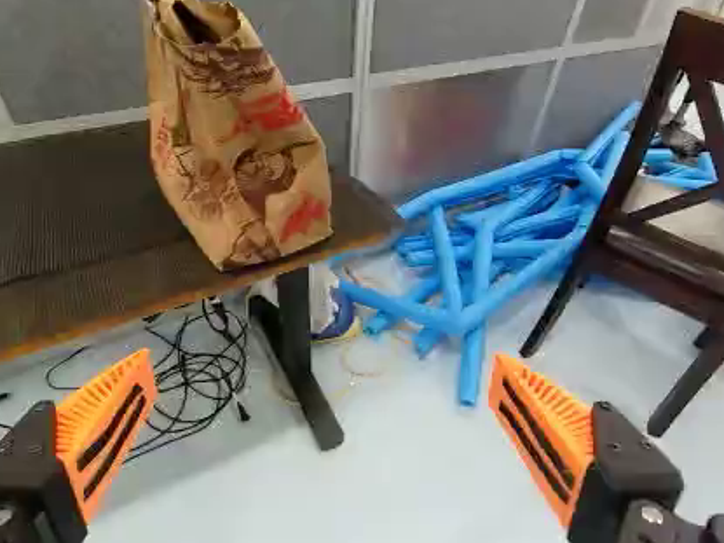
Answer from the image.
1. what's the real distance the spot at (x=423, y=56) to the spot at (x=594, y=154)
About 35.1 in, straight-line.
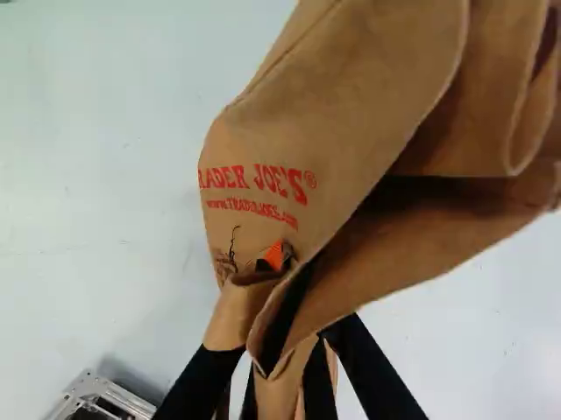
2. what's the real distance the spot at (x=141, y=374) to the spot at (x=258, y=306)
About 23.7 in, straight-line.
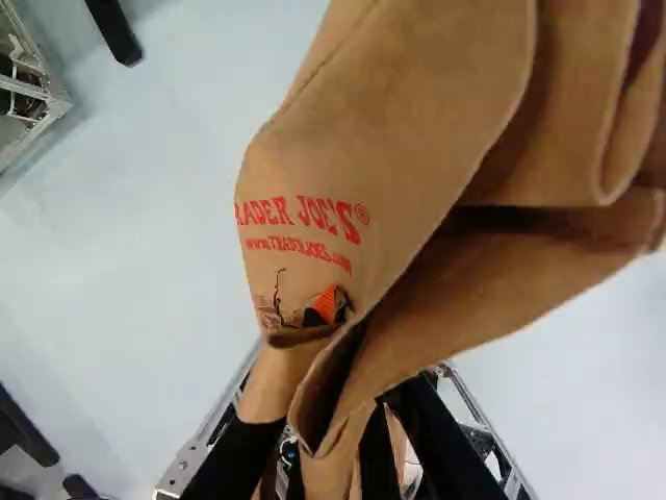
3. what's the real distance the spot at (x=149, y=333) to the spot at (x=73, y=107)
About 28.2 in, straight-line.
